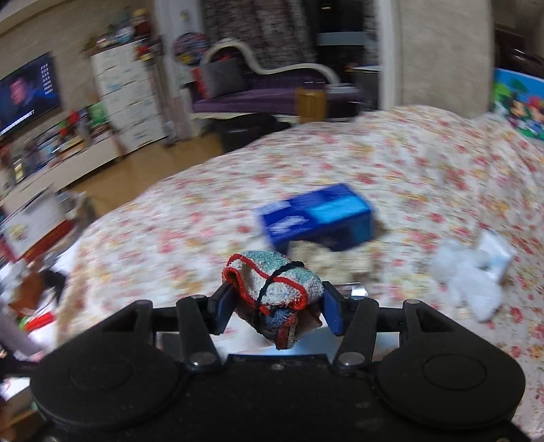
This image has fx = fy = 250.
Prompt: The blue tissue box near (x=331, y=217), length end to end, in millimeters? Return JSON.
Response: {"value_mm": 140}

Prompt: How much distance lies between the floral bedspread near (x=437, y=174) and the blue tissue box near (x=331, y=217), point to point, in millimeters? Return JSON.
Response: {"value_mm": 314}

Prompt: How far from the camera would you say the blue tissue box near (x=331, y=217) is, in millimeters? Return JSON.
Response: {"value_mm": 321}

